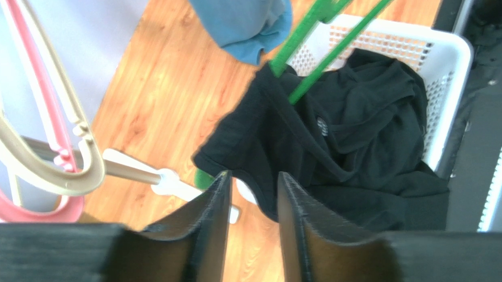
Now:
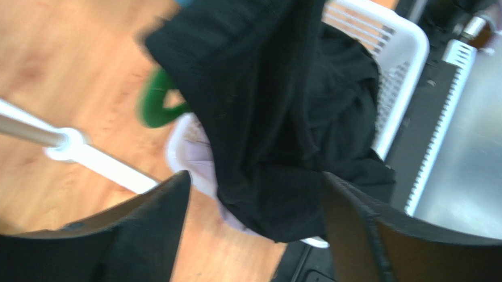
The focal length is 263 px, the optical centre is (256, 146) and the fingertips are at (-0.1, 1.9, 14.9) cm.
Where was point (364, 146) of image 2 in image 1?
[411, 159]
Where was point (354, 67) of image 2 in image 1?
[391, 89]
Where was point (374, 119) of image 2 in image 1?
[422, 132]
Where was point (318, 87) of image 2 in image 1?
[356, 114]
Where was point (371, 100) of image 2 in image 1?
[415, 115]
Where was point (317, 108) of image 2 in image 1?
[356, 133]
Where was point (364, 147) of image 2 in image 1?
[410, 161]
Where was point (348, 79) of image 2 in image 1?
[385, 102]
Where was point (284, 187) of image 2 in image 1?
[333, 205]
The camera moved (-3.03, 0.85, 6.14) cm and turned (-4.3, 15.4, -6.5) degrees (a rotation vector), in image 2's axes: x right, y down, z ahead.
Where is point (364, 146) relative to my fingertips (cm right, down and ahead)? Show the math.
Same point in image 1: (411, 159)
Lens distortion: small
Corrected for the turn = (411, 159) rotated by (4.3, -15.4, 6.5) degrees = (326, 151)
Shift in x = 326 - 364 = -38 px
Pixels from centre = 326 - 256 = 70 px
Depth = (focal length * move right - pixels from centre * move ahead) / shift = (263 * (-3.03) - 70 * 6.14) / (-38) = (-796.89 - 429.8) / (-38) = -1226.69 / (-38) = 32.3 cm
Right of the camera ≈ 13.5 cm
Down from the camera ≈ 0.0 cm
Offset = (right, down, depth) - fingertips = (13.5, 0.0, 32.3) - (-0.1, 1.9, 14.9) = (13.6, -1.9, 17.4) cm
Would closing now pinch that exact spot? no
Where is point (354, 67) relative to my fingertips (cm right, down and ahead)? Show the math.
Same point in image 1: (391, 89)
Lens distortion: small
Corrected for the turn = (391, 89) rotated by (4.3, -15.4, 6.5) degrees = (318, 85)
Shift in x = 318 - 354 = -36 px
Pixels from centre = 318 - 256 = 62 px
Depth = (focal length * move right - pixels from centre * move ahead) / shift = (263 * (-3.03) - 62 * 6.14) / (-36) = (-796.89 - 380.68) / (-36) = -1177.57 / (-36) = 32.7 cm
Right of the camera = (x - centre x) * depth / focal length = (354 - 256) * 32.7 / 263 = 12.2 cm
Down from the camera = (y - centre y) * depth / focal length = (67 - 146) * 32.7 / 263 = -9.8 cm
Offset = (right, down, depth) - fingertips = (12.2, -9.8, 32.7) - (-0.1, 1.9, 14.9) = (12.3, -11.7, 17.8) cm
Would closing now pinch that exact spot? no
